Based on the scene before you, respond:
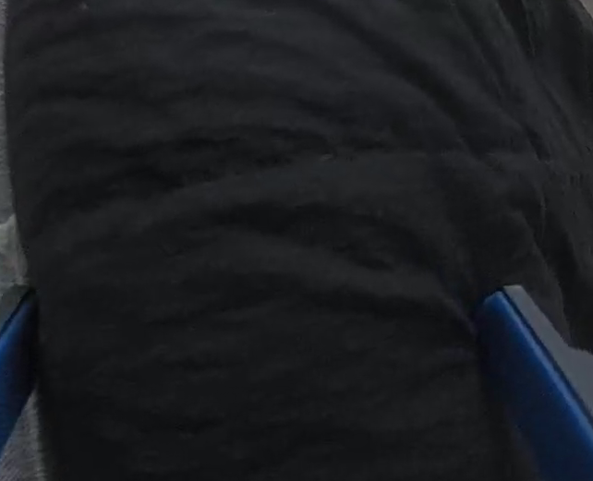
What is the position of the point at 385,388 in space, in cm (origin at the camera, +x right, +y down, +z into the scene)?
(1.6, 2.6, 9.8)

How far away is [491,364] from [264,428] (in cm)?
4.8

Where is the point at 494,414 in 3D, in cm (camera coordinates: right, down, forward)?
(3.9, 3.6, 10.7)

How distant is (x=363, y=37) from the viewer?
112mm

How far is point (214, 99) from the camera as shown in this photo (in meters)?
0.10

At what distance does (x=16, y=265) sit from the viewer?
124 mm

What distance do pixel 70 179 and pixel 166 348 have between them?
0.04 metres

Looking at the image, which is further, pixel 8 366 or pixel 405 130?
pixel 405 130

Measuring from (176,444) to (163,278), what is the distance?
0.03 meters

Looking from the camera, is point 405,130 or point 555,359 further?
point 405,130

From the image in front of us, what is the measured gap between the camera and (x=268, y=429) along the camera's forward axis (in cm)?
9.2

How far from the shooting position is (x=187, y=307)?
0.309 feet

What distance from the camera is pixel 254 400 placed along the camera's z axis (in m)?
0.09

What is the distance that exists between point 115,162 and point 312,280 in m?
0.04

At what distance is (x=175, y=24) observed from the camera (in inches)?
3.97

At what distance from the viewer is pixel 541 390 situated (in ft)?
0.30

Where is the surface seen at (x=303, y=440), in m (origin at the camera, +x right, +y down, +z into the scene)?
(0.001, 0.034, 0.093)

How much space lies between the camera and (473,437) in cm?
10.2

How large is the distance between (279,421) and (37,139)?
0.07 m

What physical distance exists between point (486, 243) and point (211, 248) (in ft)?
0.20
